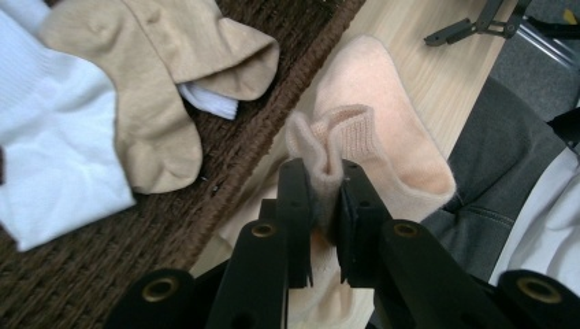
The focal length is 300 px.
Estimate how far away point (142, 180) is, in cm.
22.1
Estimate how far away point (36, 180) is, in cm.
20.6
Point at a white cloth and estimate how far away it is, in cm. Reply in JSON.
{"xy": [64, 188], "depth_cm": 20.9}
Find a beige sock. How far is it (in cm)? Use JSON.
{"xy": [218, 54], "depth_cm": 21.7}
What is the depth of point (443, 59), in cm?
30.0
